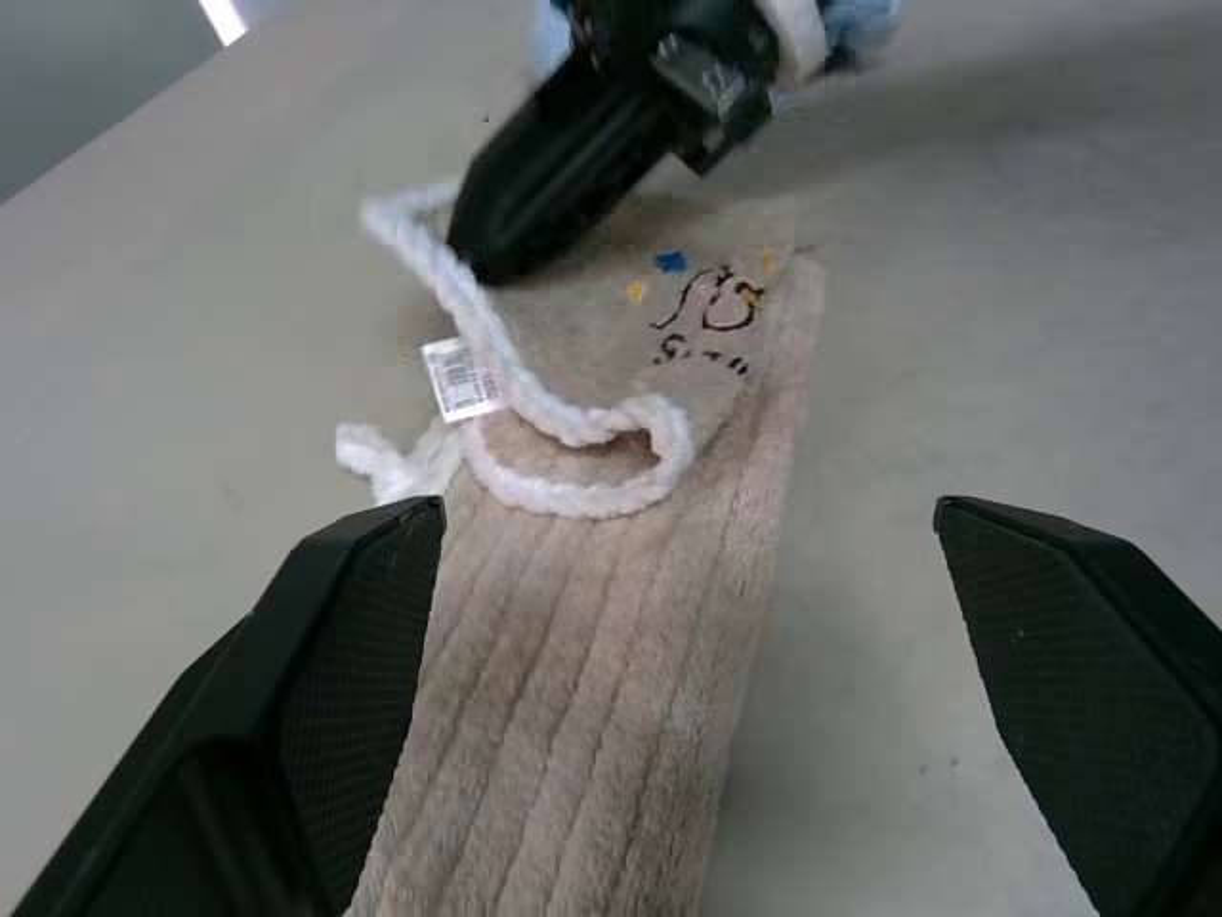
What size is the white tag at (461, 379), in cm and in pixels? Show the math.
True span ≈ 2.5 cm
Edge pixels: (447, 339), (474, 416)
Span in pixels = √((474 - 447)² + (416 - 339)²) = 82 px
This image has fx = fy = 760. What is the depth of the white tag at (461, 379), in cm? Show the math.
Depth = focal length · true span / span in pixels = 760 · 2.5 / 82 = 23.2 cm
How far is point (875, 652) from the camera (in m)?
0.17
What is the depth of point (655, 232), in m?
0.27
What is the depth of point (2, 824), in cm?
18.1
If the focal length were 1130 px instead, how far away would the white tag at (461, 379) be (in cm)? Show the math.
Depth = focal length · true span / span in pixels = 1130 · 2.5 / 82 = 34.5 cm
